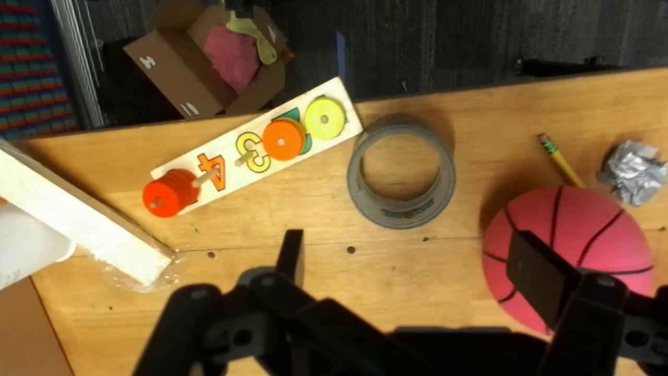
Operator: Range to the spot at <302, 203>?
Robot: The spot at <302, 203> sits about 39.1 centimeters away.
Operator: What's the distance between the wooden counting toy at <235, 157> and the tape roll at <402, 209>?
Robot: Best guess: 16.7 centimeters.
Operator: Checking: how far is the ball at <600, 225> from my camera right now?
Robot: Roughly 27.1 centimeters.
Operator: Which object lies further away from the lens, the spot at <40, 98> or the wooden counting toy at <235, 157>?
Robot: My answer is the spot at <40, 98>.
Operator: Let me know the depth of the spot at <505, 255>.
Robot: I'd estimate 29.1 centimeters.
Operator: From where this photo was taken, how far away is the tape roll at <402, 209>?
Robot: About 35.8 centimeters from the camera.
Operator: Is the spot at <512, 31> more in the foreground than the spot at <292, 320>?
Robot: No.
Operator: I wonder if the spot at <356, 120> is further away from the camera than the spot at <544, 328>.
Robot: Yes.
